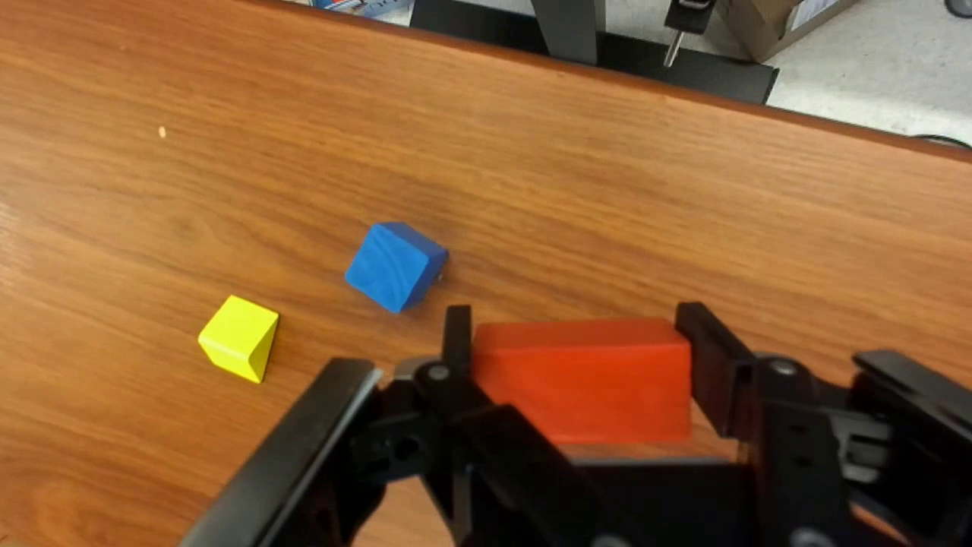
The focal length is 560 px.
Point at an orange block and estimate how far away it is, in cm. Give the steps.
Location: (588, 399)
Endpoints: (581, 320), (584, 445)
Size in pixels = sqrt((584 - 581)^2 + (445 - 320)^2) = 125 px
True size: about 3.6 cm
Distance from the camera = focal length * true size / size in pixels = 560 * 3.6 / 125 = 16.1 cm
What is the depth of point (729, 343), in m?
0.138
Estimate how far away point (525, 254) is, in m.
0.267
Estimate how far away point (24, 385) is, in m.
0.341
